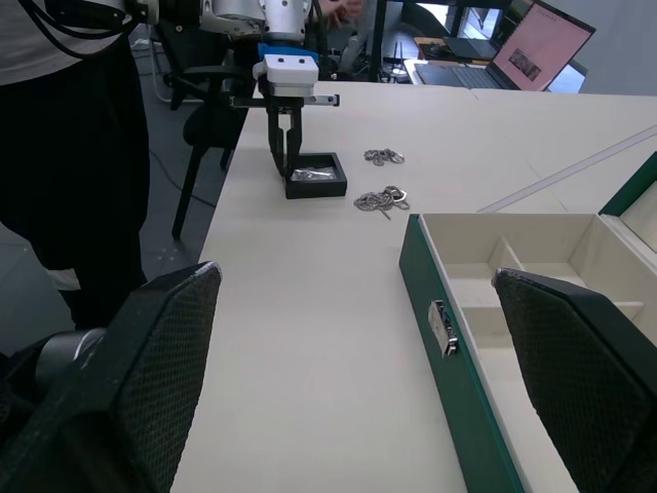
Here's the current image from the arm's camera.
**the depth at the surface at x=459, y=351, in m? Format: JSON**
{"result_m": 0.236}

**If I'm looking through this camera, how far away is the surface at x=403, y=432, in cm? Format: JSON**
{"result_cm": 25.2}

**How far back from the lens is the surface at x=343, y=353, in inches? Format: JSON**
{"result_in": 11.6}

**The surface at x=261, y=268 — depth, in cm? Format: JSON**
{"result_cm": 35.7}

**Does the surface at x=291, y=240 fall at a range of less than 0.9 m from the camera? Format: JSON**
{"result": true}

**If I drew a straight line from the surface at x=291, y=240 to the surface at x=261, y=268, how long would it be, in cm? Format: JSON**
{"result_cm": 4.7}

